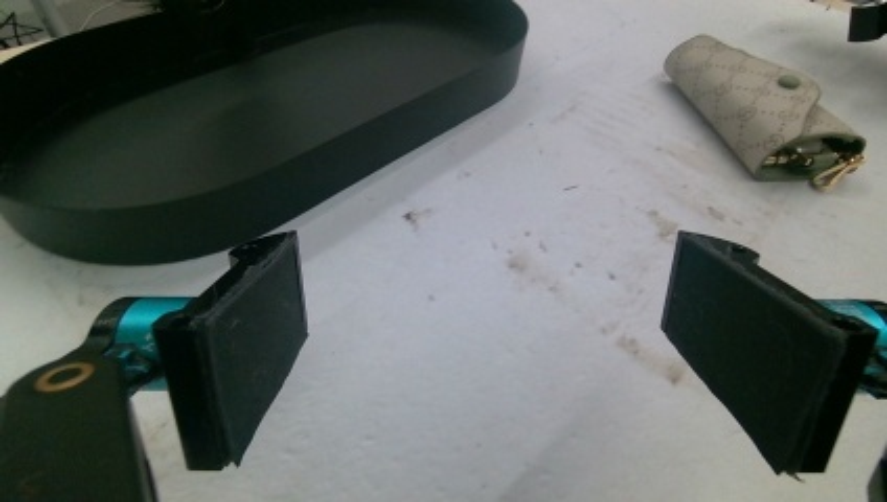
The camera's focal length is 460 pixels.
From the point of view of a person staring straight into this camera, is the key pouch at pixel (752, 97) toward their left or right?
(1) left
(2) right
1
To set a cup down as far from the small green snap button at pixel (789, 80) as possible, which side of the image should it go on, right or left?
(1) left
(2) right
1
